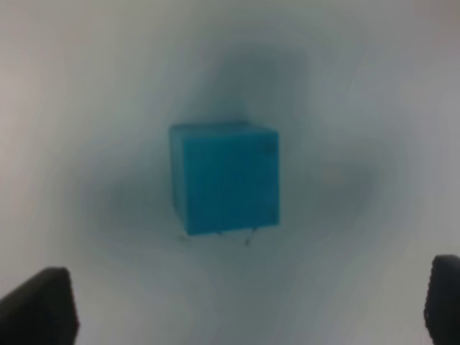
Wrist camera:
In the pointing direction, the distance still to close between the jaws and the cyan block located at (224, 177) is 2.3 inches.
